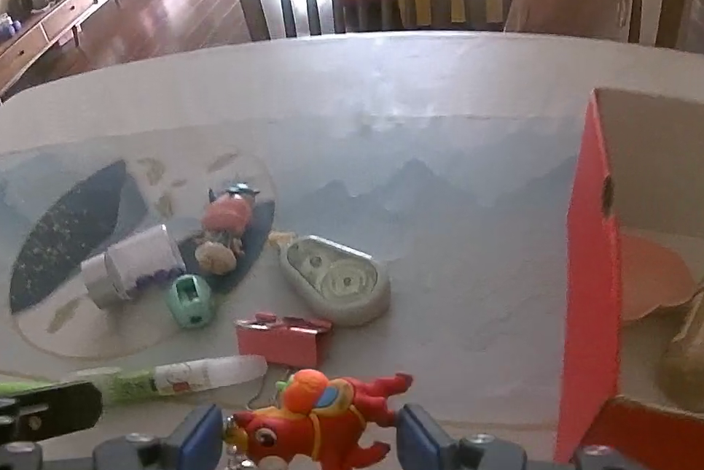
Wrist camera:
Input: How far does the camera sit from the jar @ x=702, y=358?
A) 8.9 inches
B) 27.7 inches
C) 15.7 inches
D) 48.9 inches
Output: A
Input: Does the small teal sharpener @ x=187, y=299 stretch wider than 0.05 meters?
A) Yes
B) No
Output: B
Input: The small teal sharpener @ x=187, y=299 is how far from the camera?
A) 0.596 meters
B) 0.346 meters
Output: B
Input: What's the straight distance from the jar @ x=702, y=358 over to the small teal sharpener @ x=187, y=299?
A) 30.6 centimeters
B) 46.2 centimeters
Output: A
